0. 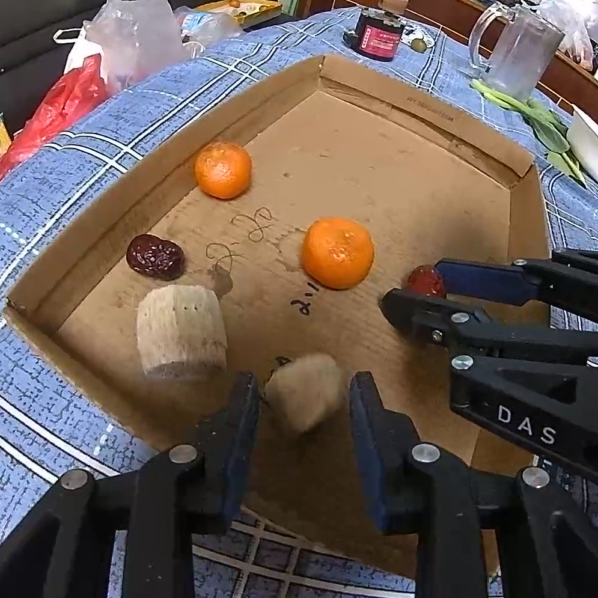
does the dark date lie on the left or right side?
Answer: Left.
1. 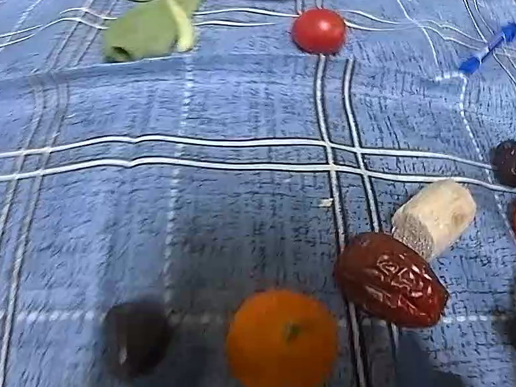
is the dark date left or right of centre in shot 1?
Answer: Right.
